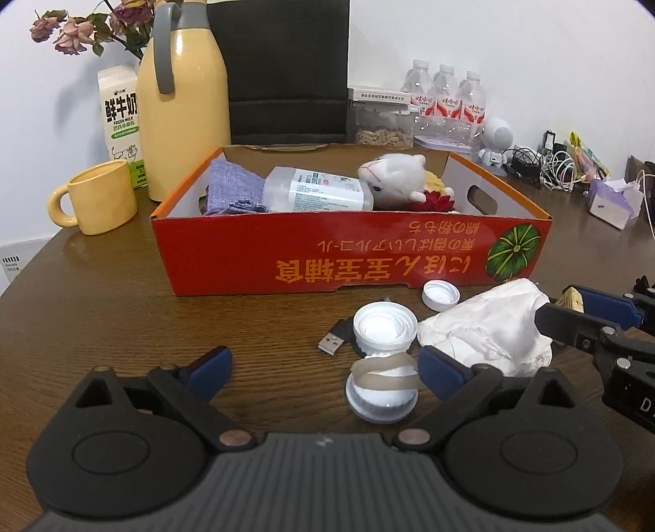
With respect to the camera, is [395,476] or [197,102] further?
[197,102]

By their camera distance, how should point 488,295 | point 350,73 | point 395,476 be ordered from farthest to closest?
point 350,73, point 488,295, point 395,476

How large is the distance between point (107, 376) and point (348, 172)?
0.38m

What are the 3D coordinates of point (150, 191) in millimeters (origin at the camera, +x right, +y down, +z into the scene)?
(-261, -122, 391)

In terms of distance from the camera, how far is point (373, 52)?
0.50m

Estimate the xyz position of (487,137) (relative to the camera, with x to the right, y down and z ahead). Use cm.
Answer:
(36.1, -30.1, 56.2)

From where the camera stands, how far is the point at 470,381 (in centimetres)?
8.4

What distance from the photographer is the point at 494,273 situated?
0.786 feet

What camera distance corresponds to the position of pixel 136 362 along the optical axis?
0.559 ft

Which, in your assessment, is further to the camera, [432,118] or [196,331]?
[432,118]

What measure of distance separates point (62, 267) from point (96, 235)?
0.237 ft

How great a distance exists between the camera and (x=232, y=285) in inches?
8.75

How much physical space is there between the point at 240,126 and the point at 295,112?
3.87 inches

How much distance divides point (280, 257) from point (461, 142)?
0.55m

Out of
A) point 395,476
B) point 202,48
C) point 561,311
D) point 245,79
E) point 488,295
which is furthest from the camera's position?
point 245,79

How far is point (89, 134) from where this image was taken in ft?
1.66

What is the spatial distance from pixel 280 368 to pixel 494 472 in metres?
0.15

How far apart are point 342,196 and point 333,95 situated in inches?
13.00

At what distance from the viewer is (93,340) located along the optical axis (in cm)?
18.0

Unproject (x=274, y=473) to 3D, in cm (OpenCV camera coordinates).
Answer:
(-0.9, 3.8, 4.8)

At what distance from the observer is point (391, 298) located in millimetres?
232

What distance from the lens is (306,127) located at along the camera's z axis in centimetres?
47.9

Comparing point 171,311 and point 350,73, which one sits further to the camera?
point 350,73
